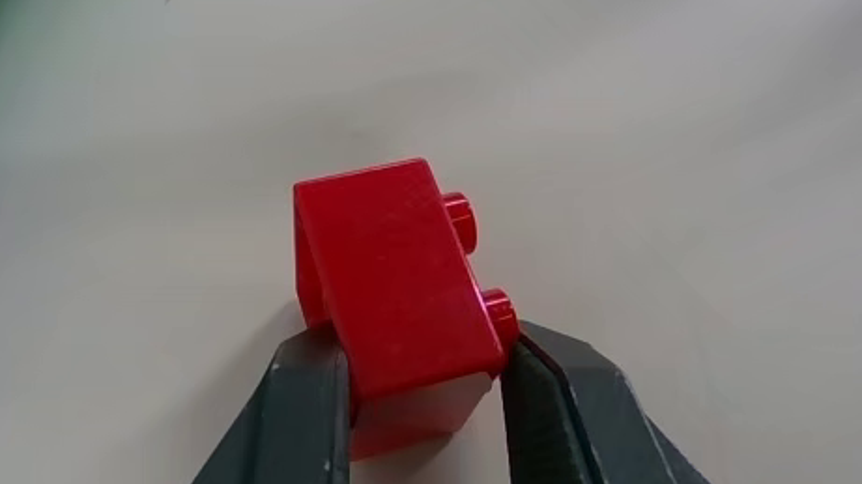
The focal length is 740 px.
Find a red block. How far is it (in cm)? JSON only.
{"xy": [384, 242], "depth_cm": 9.4}
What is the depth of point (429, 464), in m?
0.11
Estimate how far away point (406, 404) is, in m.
0.09
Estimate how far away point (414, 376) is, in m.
0.09
